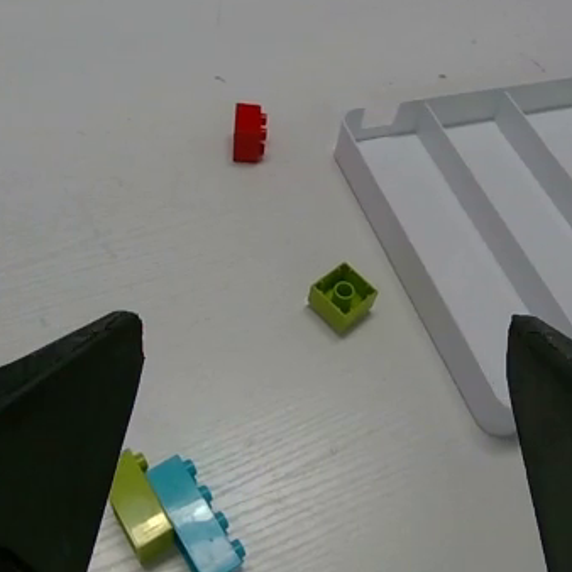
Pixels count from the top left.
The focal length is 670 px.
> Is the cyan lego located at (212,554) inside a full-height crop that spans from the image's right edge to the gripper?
no
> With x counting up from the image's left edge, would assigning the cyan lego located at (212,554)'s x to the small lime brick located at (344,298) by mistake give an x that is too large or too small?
too small
